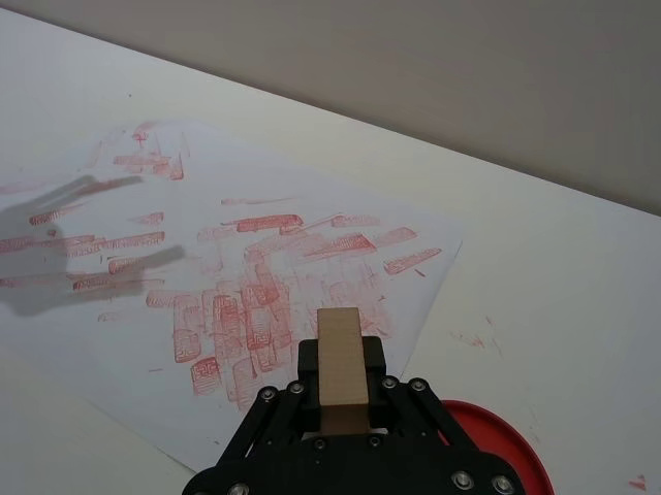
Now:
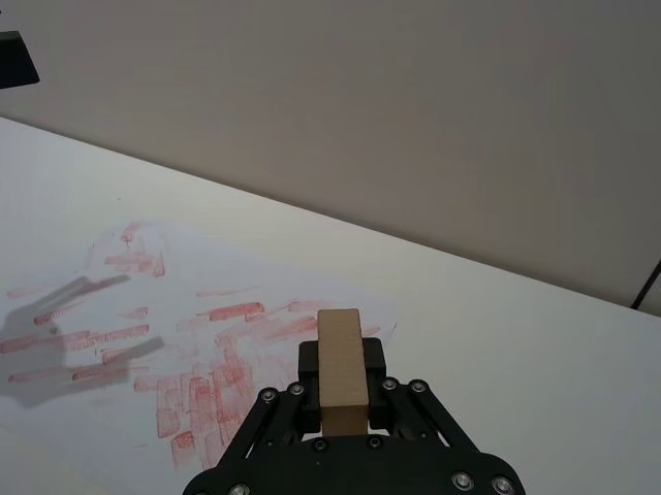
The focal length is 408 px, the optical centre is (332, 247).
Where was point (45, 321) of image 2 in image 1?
[43, 221]
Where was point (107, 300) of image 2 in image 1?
[116, 203]
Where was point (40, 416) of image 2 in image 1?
[36, 327]
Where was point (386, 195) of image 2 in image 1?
[447, 101]
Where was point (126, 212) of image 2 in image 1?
[139, 110]
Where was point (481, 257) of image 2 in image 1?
[555, 182]
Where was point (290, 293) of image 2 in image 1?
[332, 206]
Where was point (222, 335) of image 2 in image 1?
[252, 249]
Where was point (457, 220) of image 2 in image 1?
[532, 134]
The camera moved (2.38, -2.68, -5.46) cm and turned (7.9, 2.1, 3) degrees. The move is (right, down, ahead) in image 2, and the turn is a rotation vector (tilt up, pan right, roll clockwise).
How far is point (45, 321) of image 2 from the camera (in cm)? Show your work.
Match in image 1: (43, 221)
Lens distortion: small
Corrected for the turn = (43, 221) rotated by (-7.9, -2.1, -3) degrees = (19, 293)
Disparity in y = 293 - 321 = -28 px
Pixels from centre = 293 - 247 = 46 px
Depth = (focal length * move down - pixels from centre * move ahead) / disparity = (408 * (-2.68) - 46 * (-5.46)) / (-28) = (-1093.44 - (-251.16)) / (-28) = -842.28 / (-28) = 30.1 cm
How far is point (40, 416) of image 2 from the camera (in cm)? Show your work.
Match in image 1: (36, 327)
Lens distortion: small
Corrected for the turn = (36, 327) rotated by (-7.9, -2.1, -3) degrees = (6, 408)
Disparity in x = 6 - 40 = -34 px
Pixels from centre = 6 - 332 = -326 px
Depth = (focal length * move right - pixels from centre * move ahead) / disparity = (408 * 2.38 - (-326) * (-5.46)) / (-34) = (971.04 - 1779.96) / (-34) = -808.92 / (-34) = 23.8 cm
